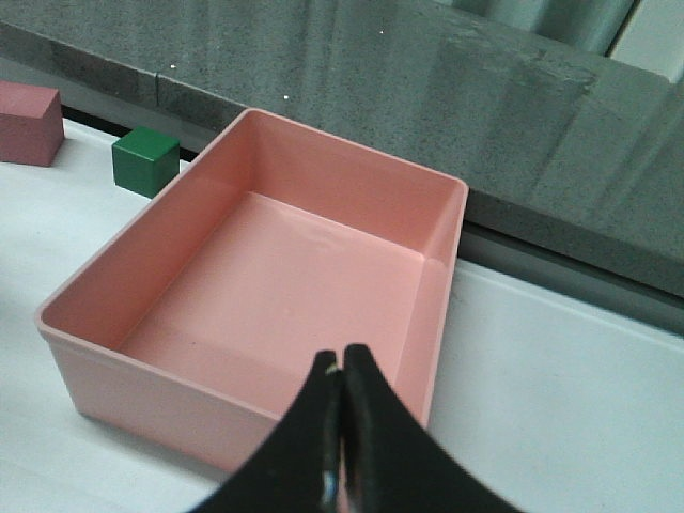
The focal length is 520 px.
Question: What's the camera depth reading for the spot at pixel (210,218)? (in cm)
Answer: roughly 51.2 centimetres

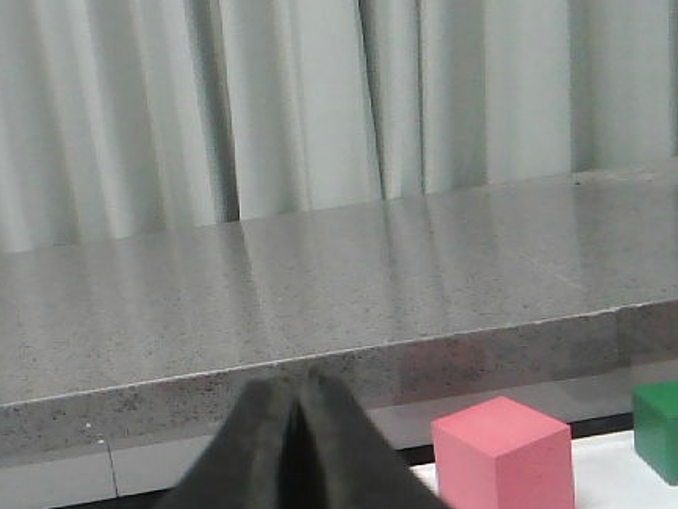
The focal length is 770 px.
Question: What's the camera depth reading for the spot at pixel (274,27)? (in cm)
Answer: roughly 110.0 centimetres

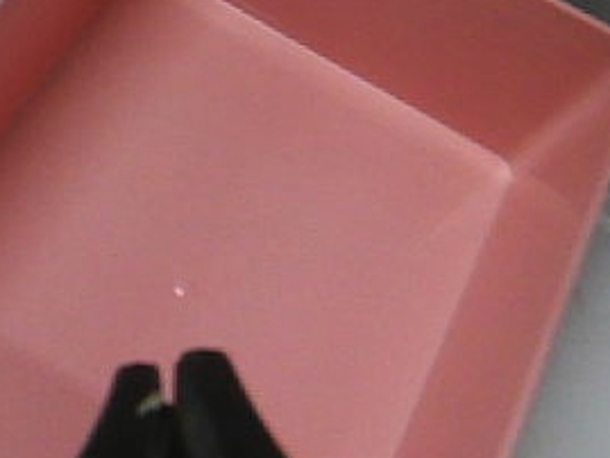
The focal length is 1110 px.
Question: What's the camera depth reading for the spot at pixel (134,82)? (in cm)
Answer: roughly 50.9 centimetres

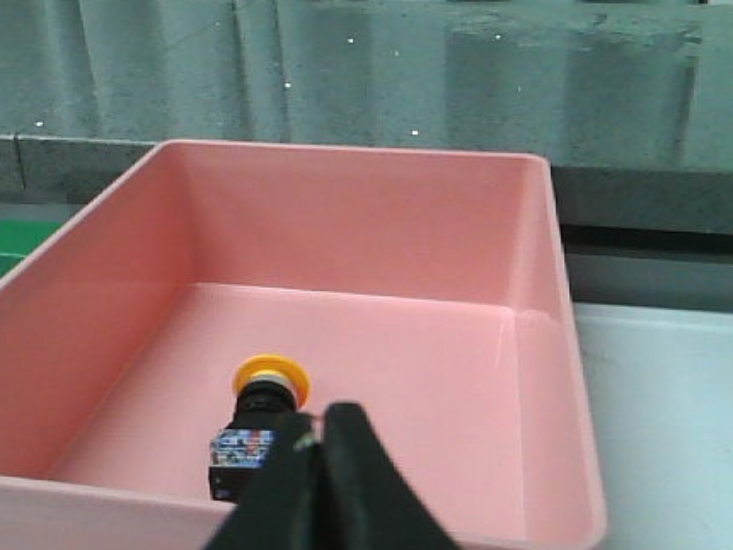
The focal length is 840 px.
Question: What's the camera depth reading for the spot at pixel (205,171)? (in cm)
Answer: roughly 52.1 centimetres

